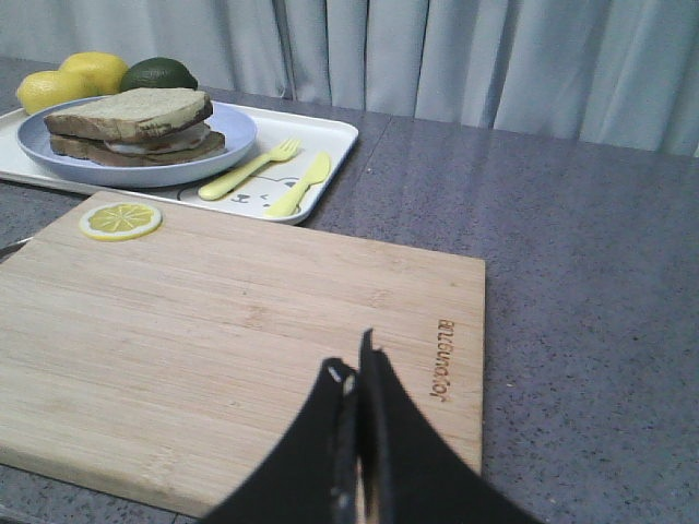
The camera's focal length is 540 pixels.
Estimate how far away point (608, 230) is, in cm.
50.8
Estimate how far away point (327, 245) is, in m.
0.41
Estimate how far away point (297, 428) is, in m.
0.08
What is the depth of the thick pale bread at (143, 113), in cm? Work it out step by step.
Physical size: about 14.0 cm
Edge pixels: (62, 135), (208, 96)
Size in the image = sqrt((208 - 62)^2 + (135 - 96)^2) = 151 px
Depth = focal length * physical size / size in the image = 540 * 14.0 / 151 = 50.1 cm
